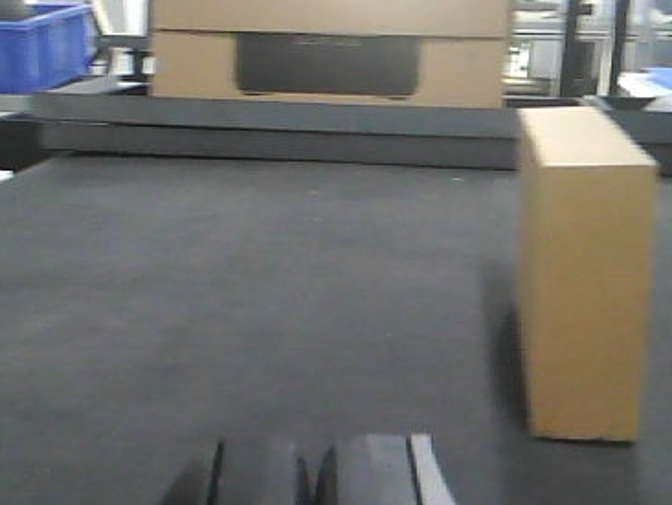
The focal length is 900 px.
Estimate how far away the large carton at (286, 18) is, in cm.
115.6
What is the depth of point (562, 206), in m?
0.44
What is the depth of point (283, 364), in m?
0.58
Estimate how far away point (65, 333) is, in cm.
62.6
